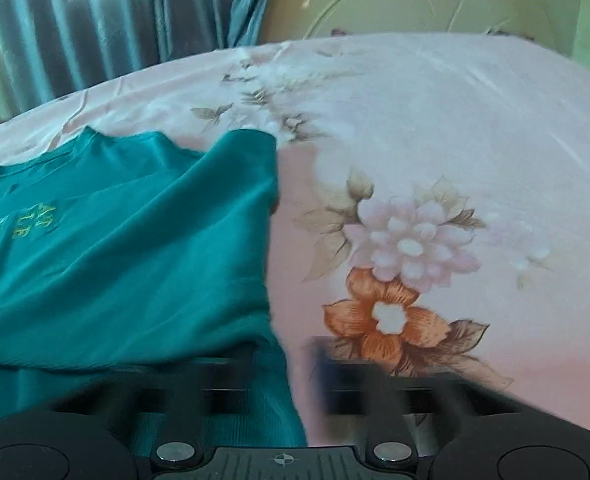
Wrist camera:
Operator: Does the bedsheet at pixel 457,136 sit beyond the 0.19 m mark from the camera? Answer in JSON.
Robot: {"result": true}
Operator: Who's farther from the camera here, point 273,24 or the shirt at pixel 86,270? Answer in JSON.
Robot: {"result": "point 273,24"}
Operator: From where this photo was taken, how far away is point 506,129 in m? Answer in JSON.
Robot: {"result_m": 0.308}
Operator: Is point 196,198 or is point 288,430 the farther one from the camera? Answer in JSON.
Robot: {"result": "point 196,198"}
